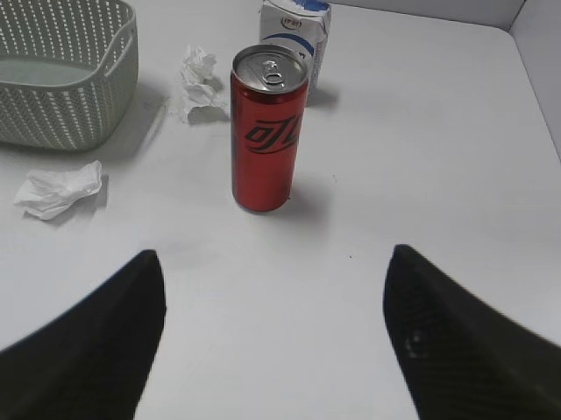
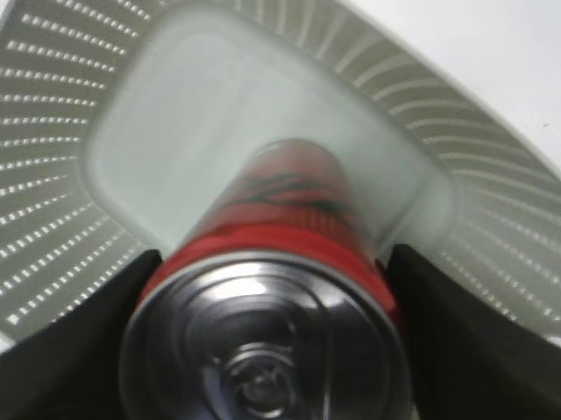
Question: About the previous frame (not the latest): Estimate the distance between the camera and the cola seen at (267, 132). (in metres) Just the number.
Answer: 0.309

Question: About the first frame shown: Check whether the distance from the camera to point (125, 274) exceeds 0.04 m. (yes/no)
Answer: yes

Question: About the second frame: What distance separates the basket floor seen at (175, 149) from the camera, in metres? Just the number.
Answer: 0.209

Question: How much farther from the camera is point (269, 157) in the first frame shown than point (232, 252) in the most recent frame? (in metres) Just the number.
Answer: 0.254

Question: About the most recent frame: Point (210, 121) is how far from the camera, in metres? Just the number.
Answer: 0.203

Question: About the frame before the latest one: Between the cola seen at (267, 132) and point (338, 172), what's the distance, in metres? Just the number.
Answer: 0.140

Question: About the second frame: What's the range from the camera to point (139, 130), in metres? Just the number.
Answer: 0.209

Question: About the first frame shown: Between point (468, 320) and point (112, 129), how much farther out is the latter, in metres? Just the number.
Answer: 0.350

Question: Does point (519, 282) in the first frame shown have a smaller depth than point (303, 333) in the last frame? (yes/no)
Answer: no

